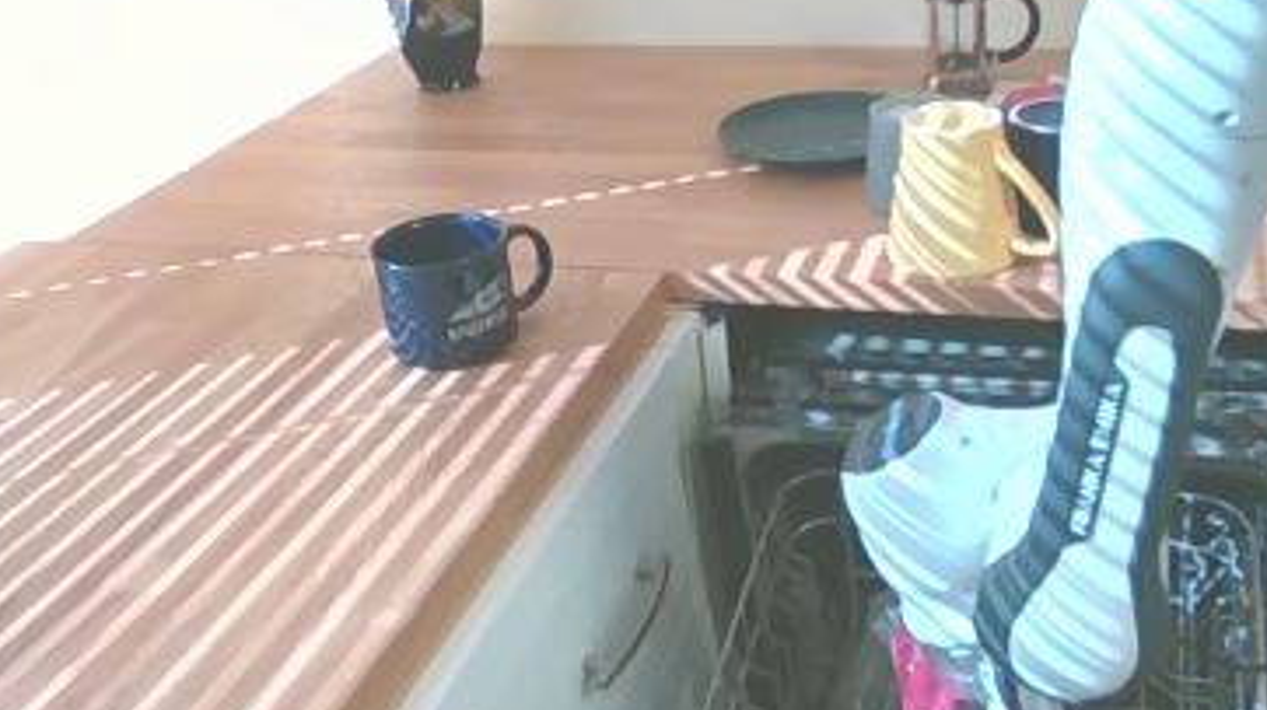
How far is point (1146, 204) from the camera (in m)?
0.631
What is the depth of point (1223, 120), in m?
0.612
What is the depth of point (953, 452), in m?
0.776
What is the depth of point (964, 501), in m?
0.781
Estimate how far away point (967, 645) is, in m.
0.809
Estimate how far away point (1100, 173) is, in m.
0.643
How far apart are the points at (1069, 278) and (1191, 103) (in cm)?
10.2
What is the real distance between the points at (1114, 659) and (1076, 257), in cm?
20.1
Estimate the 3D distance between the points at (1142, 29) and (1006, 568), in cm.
27.4
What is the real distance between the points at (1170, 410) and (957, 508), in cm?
17.8
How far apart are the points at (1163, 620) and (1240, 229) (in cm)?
19.9
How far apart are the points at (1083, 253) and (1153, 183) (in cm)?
4.6
